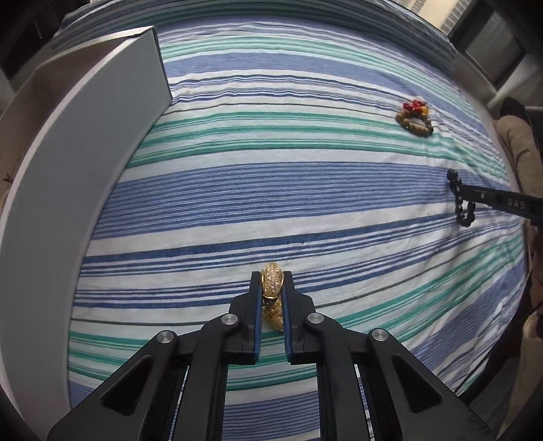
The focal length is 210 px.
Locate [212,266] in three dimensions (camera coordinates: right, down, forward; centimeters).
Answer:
(-4.2, 3.1, 14.8)

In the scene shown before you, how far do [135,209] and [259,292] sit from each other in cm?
13.1

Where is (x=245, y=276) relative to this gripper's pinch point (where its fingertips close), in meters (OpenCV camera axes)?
(-0.018, 0.004, 0.019)

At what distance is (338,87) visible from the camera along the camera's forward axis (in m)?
0.219

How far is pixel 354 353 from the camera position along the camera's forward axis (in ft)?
0.196

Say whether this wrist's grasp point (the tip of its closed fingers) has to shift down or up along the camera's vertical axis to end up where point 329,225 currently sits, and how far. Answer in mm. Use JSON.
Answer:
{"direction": "up", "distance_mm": 34}

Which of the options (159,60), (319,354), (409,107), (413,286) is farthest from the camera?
(409,107)

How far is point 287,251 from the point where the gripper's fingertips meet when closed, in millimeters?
33

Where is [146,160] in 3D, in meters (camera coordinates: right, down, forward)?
(-0.114, -0.059, 0.163)

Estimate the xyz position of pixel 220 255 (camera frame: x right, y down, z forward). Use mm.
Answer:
(-36, 23, 151)

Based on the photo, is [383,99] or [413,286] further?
[383,99]

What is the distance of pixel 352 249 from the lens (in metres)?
0.165

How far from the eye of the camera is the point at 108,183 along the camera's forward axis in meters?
0.142

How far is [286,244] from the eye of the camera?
0.522 ft

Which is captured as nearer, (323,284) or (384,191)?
(323,284)

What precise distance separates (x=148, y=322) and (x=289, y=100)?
25.2 centimetres

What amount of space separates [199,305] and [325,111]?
225 mm

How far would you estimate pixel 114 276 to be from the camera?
0.134 m

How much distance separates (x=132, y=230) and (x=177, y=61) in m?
0.243

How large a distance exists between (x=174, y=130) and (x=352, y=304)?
227 mm

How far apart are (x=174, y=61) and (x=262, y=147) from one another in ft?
0.689

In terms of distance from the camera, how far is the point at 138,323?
0.128 m

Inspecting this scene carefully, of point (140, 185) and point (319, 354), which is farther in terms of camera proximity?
point (140, 185)

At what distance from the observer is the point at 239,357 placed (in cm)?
6.2

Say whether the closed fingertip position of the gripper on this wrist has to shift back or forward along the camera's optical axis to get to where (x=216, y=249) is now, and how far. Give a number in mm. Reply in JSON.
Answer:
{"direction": "forward", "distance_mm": 21}

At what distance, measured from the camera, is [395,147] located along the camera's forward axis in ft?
0.668

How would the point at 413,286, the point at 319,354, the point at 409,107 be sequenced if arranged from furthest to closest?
the point at 409,107 → the point at 413,286 → the point at 319,354
